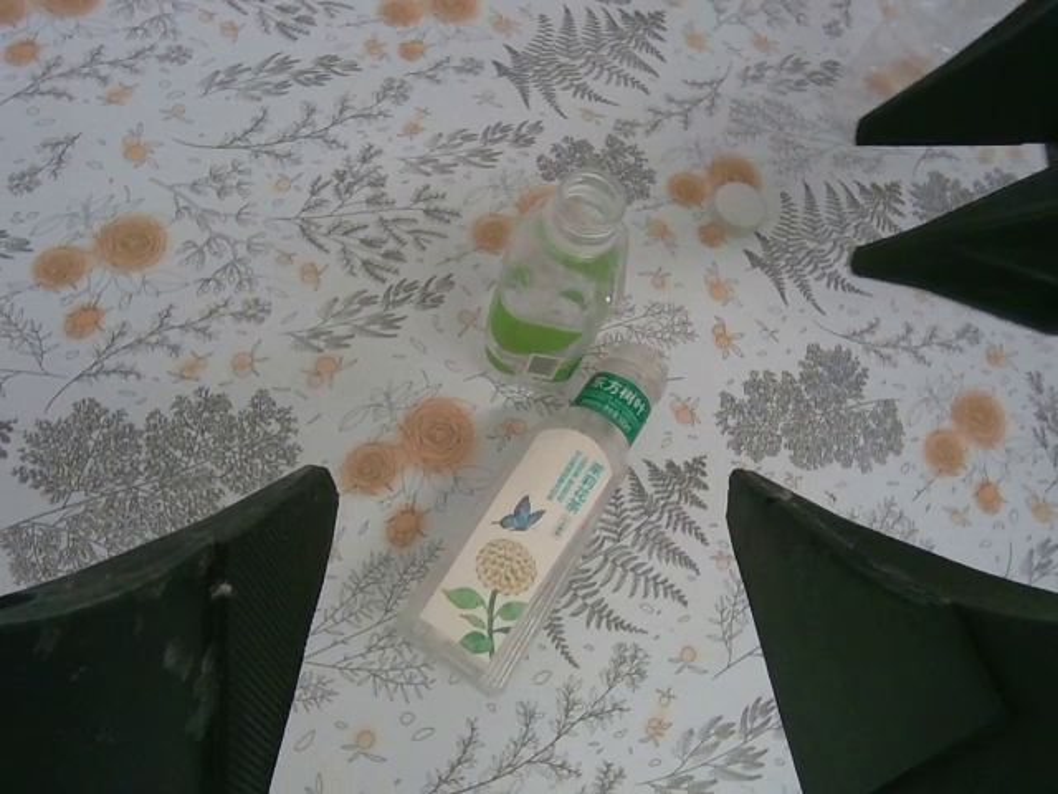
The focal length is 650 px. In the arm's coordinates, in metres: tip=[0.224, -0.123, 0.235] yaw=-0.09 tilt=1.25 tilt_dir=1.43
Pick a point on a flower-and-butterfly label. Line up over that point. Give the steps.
Flower-and-butterfly label: pixel (505, 571)
Spot straight below the gripper: (477, 566)
Offset right in the picture ≈ 0.012 m
Offset up in the picture ≈ -0.002 m
Picture right, in the arm's axes = (cos(yaw), sin(yaw)) = (cos(-0.09), sin(-0.09)) = (0.996, -0.090)
Picture up, in the arm's axes = (-sin(yaw), cos(yaw)) = (0.090, 0.996)
Move = offset right × picture right + offset up × picture up = 0.012 × (0.996, -0.090) + (-0.002) × (0.090, 0.996) = (0.012, -0.003) m
Goal = tip + move = (0.224, -0.123) + (0.012, -0.003) = (0.236, -0.126) m
Distance to move = √(0.012² + (-0.003)²) = 0.012 m
Lined up before the move (within 0.02 m)? 0.012 < 0.02, so yes
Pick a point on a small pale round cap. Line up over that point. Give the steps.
Small pale round cap: pixel (741, 200)
Spot straight below the gripper: (477, 566)
Offset right in the picture ≈ 0.179 m
Offset up in the picture ≈ 0.261 m
Picture right, in the arm's axes = (cos(yaw), sin(yaw)) = (cos(-0.09), sin(-0.09)) = (0.996, -0.090)
Picture up, in the arm's axes = (-sin(yaw), cos(yaw)) = (0.090, 0.996)
Move = offset right × picture right + offset up × picture up = 0.179 × (0.996, -0.090) + 0.261 × (0.090, 0.996) = (0.202, 0.244) m
Goal = tip + move = (0.224, -0.123) + (0.202, 0.244) = (0.426, 0.121) m
Distance to move = √(0.202² + 0.244²) = 0.317 m
Lined up before the move (within 0.02 m)? 0.317 ≥ 0.02, so no
